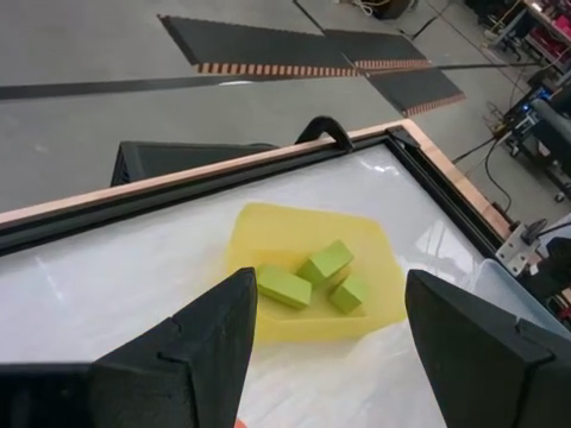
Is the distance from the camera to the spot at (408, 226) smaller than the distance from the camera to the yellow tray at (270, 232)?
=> no
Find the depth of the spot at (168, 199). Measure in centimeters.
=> 41.2 centimetres
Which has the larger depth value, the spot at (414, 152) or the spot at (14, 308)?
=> the spot at (414, 152)
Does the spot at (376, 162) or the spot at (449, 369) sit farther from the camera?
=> the spot at (376, 162)
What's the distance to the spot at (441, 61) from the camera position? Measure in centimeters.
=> 392.7 centimetres
